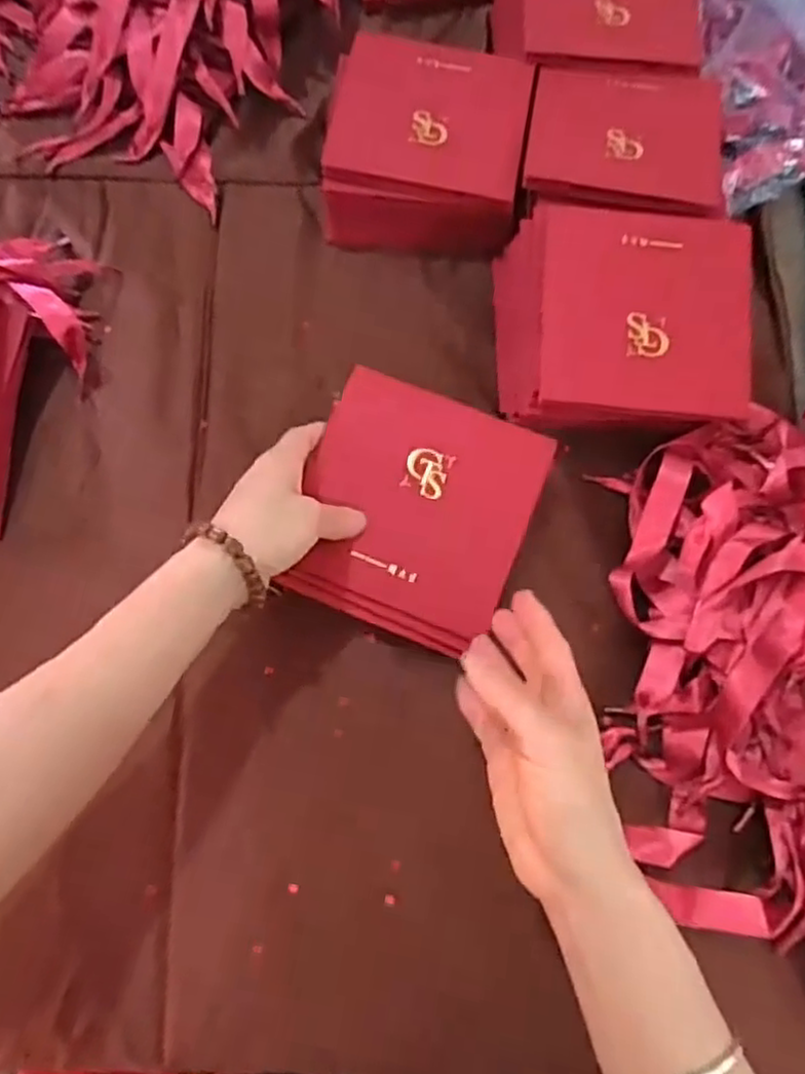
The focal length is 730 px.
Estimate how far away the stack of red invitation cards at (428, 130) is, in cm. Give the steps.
Edges: (429, 43), (429, 253)
True span ≈ 16.0 cm
Span in the image = 253 - 43 = 210 px
Depth = focal length * true span / span in the image = 730 * 16.0 / 210 = 55.6 cm
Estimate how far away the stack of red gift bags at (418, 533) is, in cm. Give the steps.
Edges: (457, 402), (370, 625)
True span ≈ 14.7 cm
Span in the image = sqrt((457 - 370)^2 + (625 - 402)^2) = 239 px
Depth = focal length * true span / span in the image = 730 * 14.7 / 239 = 44.9 cm
